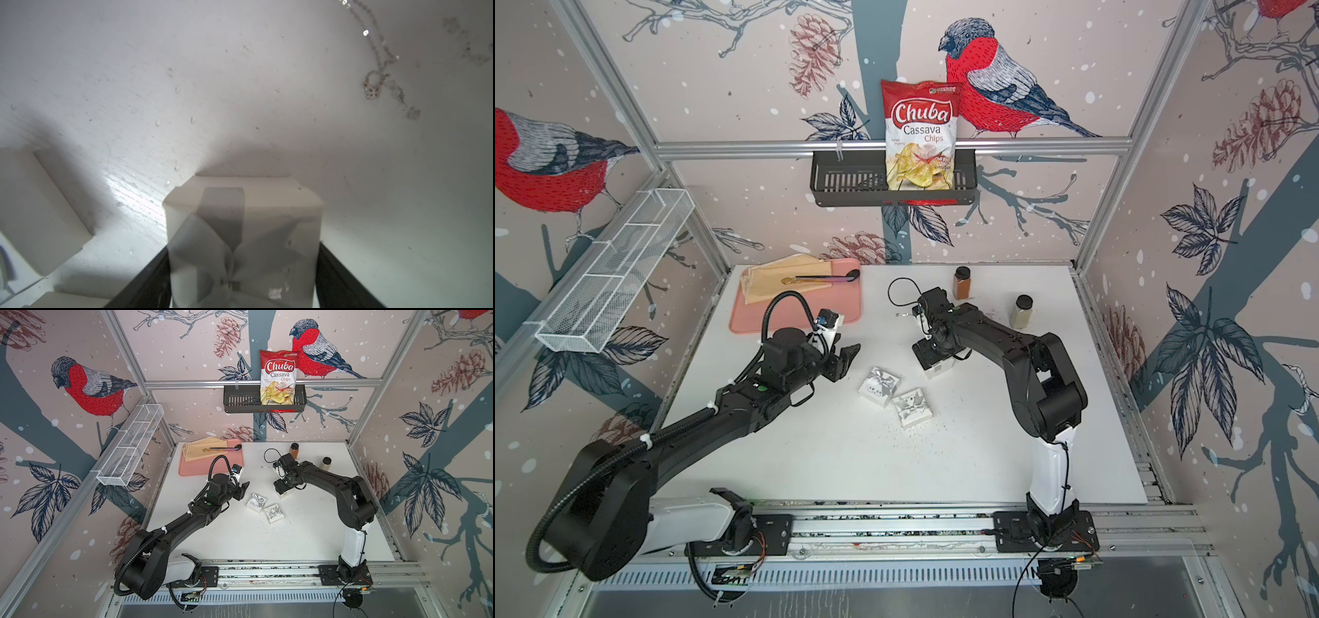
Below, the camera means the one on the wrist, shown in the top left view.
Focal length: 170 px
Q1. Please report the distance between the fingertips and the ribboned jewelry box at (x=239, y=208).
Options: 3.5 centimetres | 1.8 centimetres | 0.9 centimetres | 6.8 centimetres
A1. 3.5 centimetres

